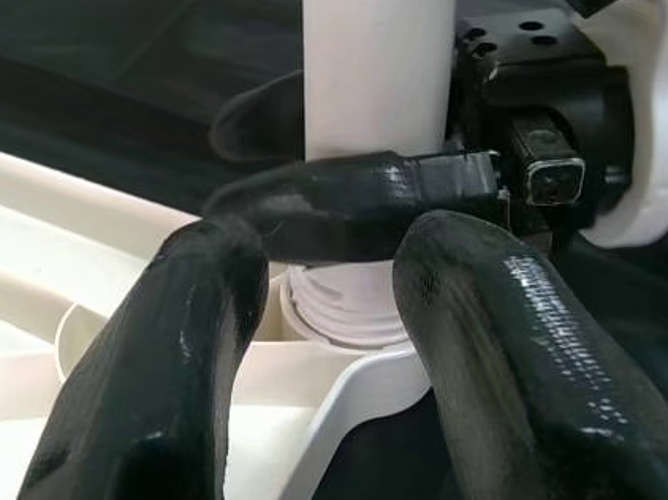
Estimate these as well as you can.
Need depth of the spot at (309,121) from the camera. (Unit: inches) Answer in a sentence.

The range from the camera to the spot at (309,121) is 6.8 in.

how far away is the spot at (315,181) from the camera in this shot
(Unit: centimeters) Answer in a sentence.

Looking through the camera, the spot at (315,181) is about 14.7 cm away.

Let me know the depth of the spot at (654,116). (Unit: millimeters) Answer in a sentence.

The z-distance from the camera to the spot at (654,116) is 154 mm.

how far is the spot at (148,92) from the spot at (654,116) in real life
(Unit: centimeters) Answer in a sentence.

The straight-line distance between the spot at (654,116) and the spot at (148,92) is 26.1 cm.

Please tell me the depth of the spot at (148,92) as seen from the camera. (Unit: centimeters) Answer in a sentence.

Seen from the camera, the spot at (148,92) lies at a depth of 34.0 cm.

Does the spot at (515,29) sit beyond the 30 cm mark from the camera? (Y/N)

N

